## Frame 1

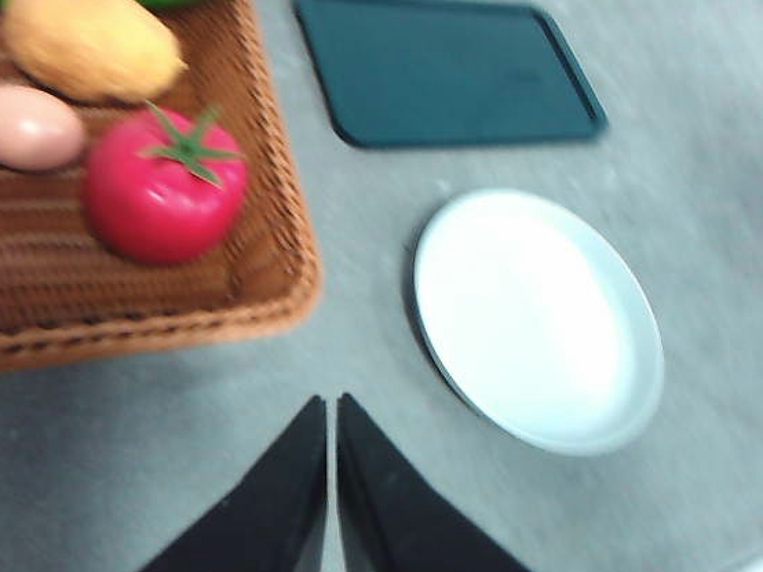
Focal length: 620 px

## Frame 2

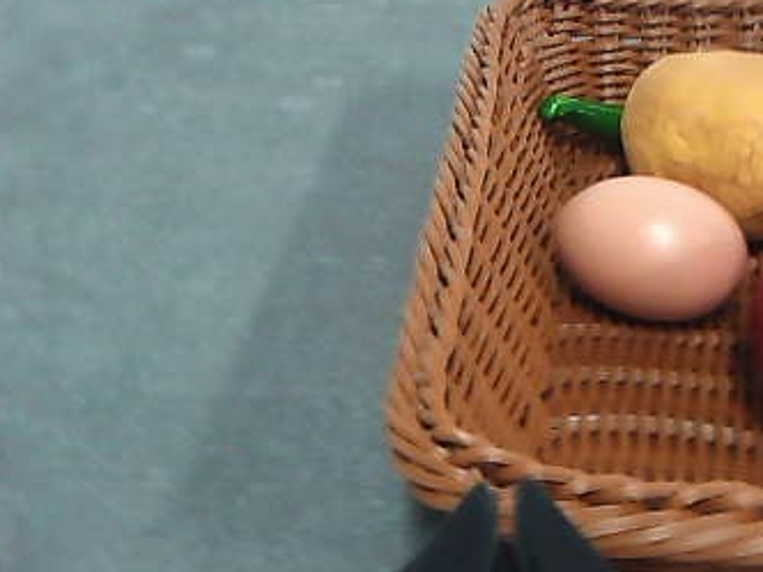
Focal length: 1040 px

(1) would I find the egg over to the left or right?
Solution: right
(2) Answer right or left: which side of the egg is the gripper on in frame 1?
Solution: right
